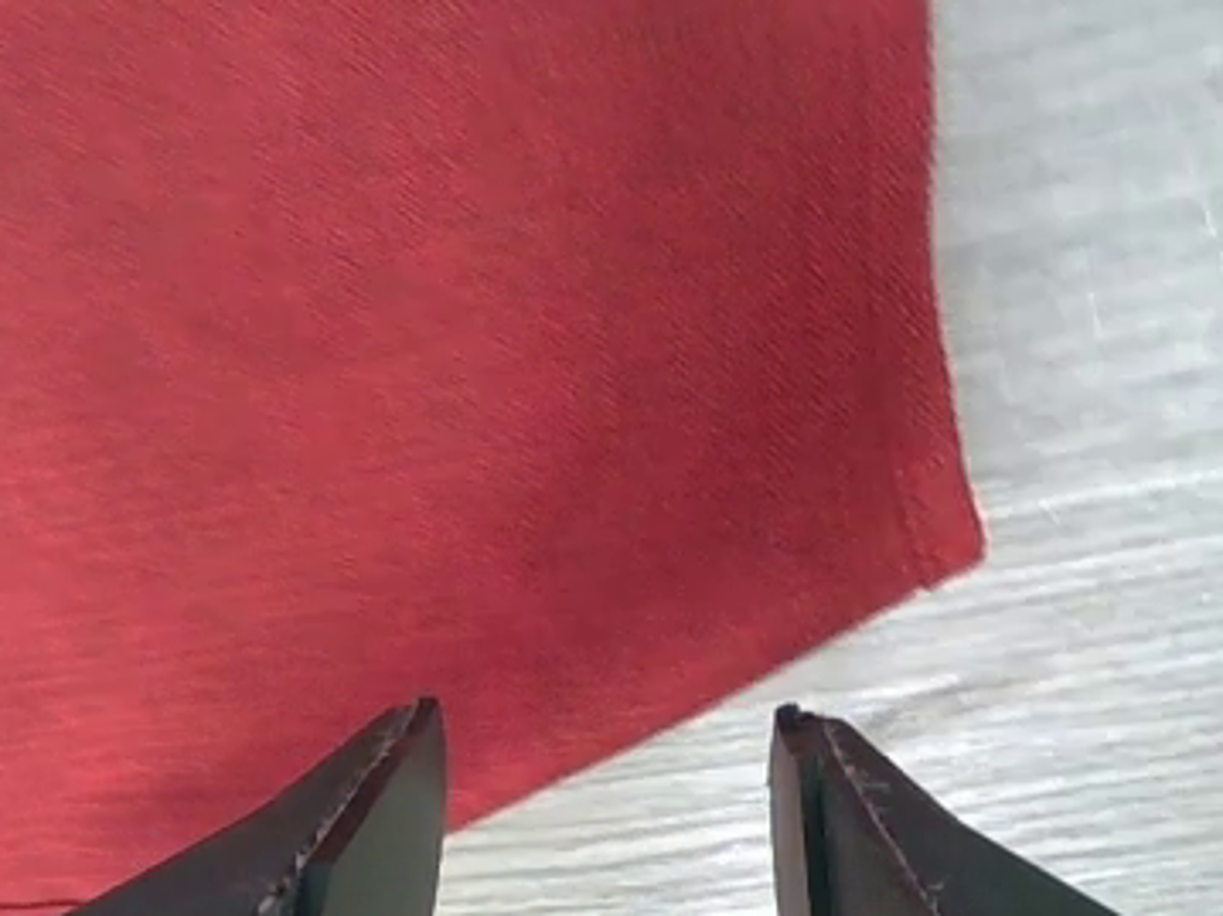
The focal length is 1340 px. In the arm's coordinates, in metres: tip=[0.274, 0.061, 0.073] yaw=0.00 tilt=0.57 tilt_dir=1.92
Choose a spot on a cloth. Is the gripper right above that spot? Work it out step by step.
Cloth: pixel (202, 267)
Spot straight below the gripper: (703, 578)
Offset right in the picture ≈ -0.078 m
Offset up in the picture ≈ 0.045 m
Picture right, in the arm's axes = (cos(yaw), sin(yaw)) = (cos(0.00), sin(0.00)) = (1.000, 0.000)
Picture up, in the arm's axes = (-sin(yaw), cos(yaw)) = (0.000, 1.000)
Move = offset right × picture right + offset up × picture up = -0.078 × (1.000, 0.000) + 0.045 × (0.000, 1.000) = (-0.078, 0.045) m
New position = tip + move = (0.274, 0.061) + (-0.078, 0.045) = (0.196, 0.106) m
Length of the move = √((-0.078)² + 0.045²) = 0.090 m
Lined up (within 0.02 m)? 0.090 ≥ 0.02, so no
